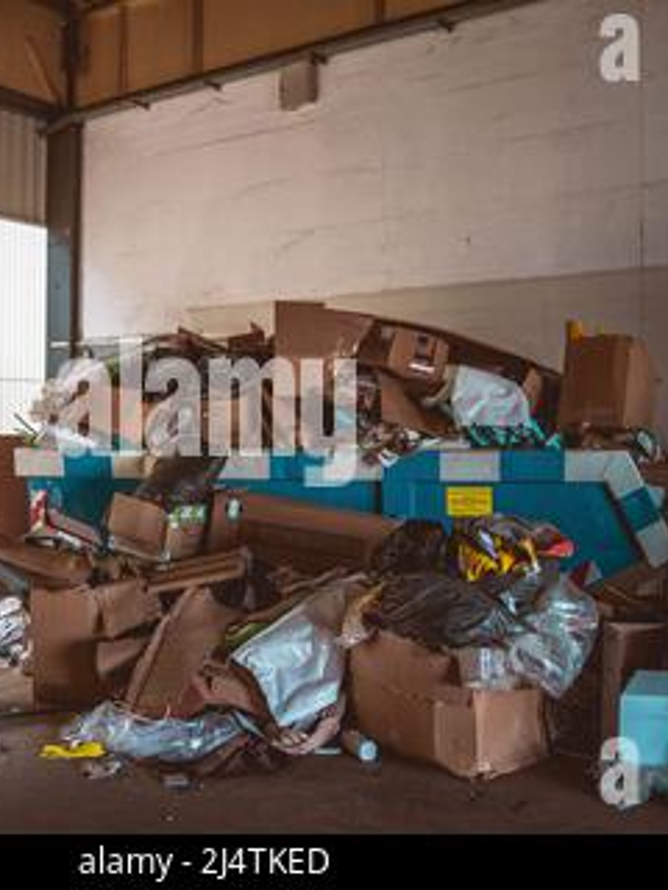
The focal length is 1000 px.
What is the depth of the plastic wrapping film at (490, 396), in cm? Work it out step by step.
Edges: (448, 399), (529, 399)
True span ≈ 36.4 cm
Apparent span = 529 − 448 = 81 px
Distance from the camera = focal length × true span ÷ apparent span = 1000 × 36.4 ÷ 81 = 449.4 cm
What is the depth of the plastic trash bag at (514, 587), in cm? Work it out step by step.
Edges: (481, 589), (560, 567)
True span ≈ 28.0 cm
Apparent span = √((560 − 481)² + (589 − 567)²) = 82 px
Distance from the camera = focal length × true span ÷ apparent span = 1000 × 28.0 ÷ 82 = 341.5 cm
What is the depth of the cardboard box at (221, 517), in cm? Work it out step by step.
Edges: (225, 490), (222, 551)
True span ≈ 26.7 cm
Apparent span = √((225 − 222)² + (551 − 490)²) = 61 px
Distance from the camera = focal length × true span ÷ apparent span = 1000 × 26.7 ÷ 61 = 437.7 cm
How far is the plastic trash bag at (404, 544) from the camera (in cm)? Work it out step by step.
Edges: (372, 551), (448, 543)
True span ≈ 31.0 cm
Apparent span = √((448 − 372)² + (551 − 543)²) = 76 px
Distance from the camera = focal length × true span ÷ apparent span = 1000 × 31.0 ÷ 76 = 407.9 cm
